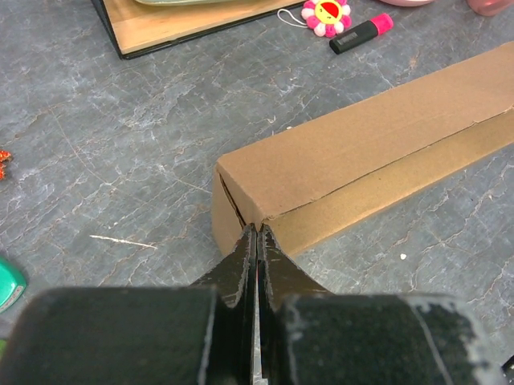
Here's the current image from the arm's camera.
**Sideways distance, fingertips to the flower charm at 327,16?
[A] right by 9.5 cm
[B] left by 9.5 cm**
A

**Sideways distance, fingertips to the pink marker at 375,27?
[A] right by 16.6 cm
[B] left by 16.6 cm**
A

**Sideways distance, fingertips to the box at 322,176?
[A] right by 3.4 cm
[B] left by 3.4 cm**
A

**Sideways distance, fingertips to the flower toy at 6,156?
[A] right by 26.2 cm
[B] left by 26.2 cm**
B

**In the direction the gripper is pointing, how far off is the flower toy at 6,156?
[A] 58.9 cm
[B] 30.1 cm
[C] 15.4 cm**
C

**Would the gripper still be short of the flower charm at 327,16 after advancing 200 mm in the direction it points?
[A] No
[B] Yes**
B

